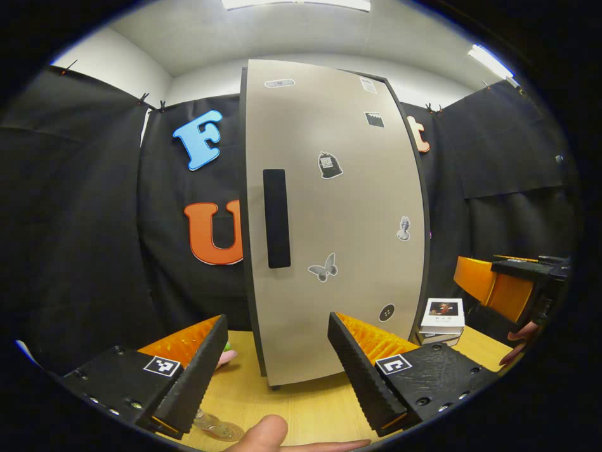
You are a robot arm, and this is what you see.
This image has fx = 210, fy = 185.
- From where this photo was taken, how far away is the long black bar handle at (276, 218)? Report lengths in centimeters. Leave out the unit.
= 31.6
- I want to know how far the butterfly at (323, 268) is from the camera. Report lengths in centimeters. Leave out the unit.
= 32.9
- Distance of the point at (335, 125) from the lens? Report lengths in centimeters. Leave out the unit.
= 33.5
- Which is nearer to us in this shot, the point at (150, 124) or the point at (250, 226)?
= point at (250, 226)
